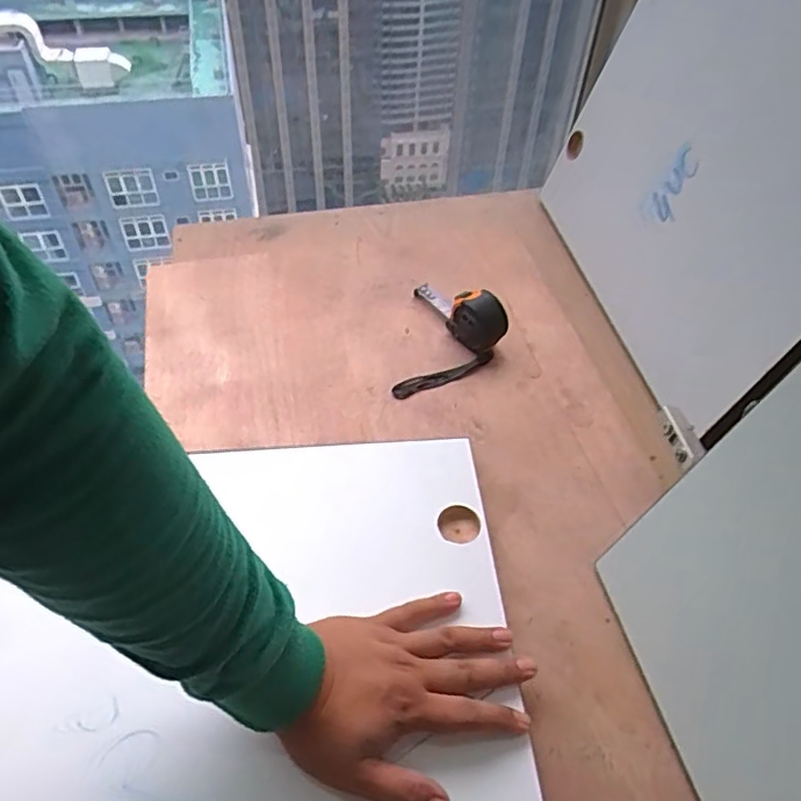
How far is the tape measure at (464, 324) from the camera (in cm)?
67.7
